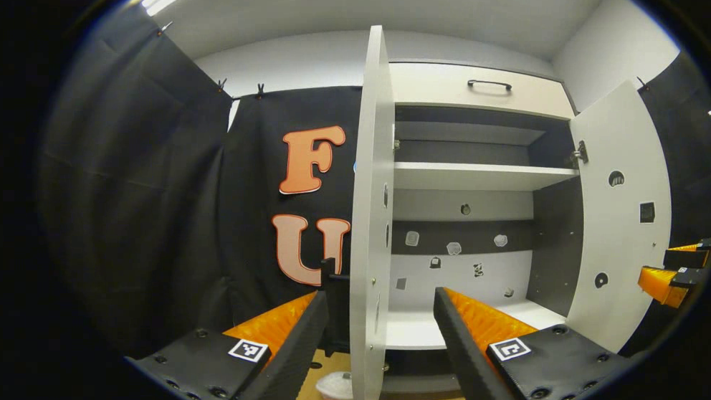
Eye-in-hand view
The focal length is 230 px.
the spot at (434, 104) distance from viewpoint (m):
0.456
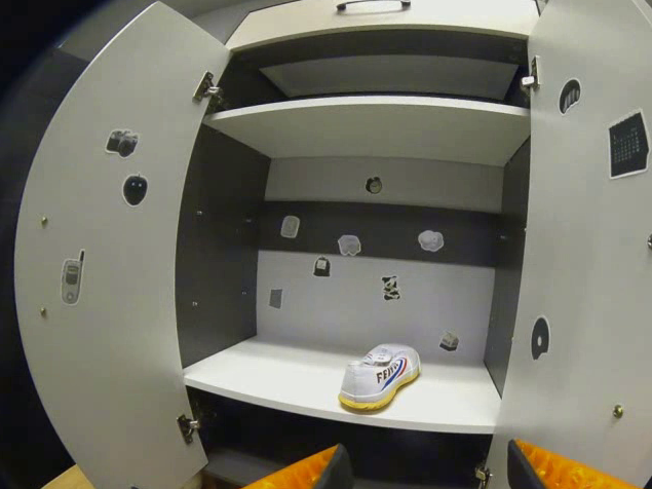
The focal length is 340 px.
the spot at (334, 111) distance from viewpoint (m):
0.463
